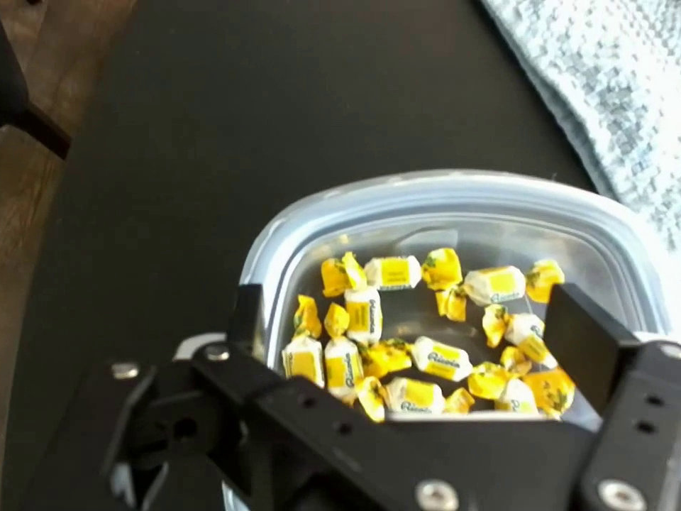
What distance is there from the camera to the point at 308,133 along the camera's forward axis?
248 millimetres

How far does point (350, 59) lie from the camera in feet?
0.836

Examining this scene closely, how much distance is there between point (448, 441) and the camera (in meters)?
0.091

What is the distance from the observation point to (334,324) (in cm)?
22.9

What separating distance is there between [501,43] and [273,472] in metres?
0.240

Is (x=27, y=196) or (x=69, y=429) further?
(x=27, y=196)

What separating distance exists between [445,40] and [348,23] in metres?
0.049

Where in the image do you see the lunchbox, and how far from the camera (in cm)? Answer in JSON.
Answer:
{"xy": [457, 185], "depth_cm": 20.4}

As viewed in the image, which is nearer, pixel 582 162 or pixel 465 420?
pixel 465 420

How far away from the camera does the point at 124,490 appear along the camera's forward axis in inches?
3.21

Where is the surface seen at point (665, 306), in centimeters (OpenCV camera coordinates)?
(11.6, 1.8, 19.4)

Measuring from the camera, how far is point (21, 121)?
56.5 cm

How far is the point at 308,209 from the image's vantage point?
20.2cm

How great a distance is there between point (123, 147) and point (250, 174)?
0.060 metres

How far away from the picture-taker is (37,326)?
0.728 ft

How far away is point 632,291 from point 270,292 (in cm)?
13.6

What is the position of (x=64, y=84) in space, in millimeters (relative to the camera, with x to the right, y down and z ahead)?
(-551, -342, 1011)
